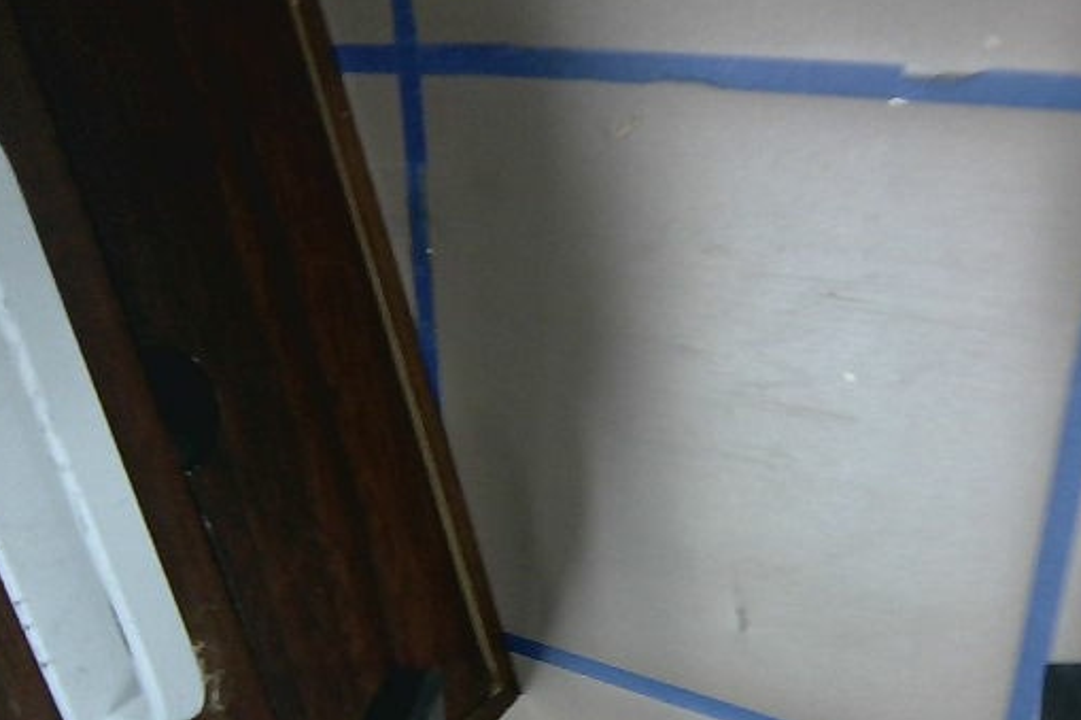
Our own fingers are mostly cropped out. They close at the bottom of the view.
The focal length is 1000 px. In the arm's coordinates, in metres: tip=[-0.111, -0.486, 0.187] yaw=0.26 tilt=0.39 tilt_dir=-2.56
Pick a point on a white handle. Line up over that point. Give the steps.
White handle: at (52, 500)
Going straight down, the gripper lands at: (915, 400)
Gap right in the picture ≈ -0.187 m
Gap up in the picture ≈ -0.001 m
Picture right, in the arm's axes = (cos(yaw), sin(yaw)) = (cos(0.26), sin(0.26)) = (0.966, 0.257)
Picture up, in the arm's axes = (-sin(yaw), cos(yaw)) = (-0.257, 0.966)
Move = gap right · picture right + gap up · picture up = -0.187 · (0.966, 0.257) + (-0.001) · (-0.257, 0.966) = (-0.180, -0.049) m
New position = tip + move = (-0.111, -0.486) + (-0.180, -0.049) = (-0.291, -0.535) m
Length of the move = √((-0.180)² + (-0.049)²) = 0.187 m
Lined up before moving (within 0.02 m)? 0.187 ≥ 0.02, so no
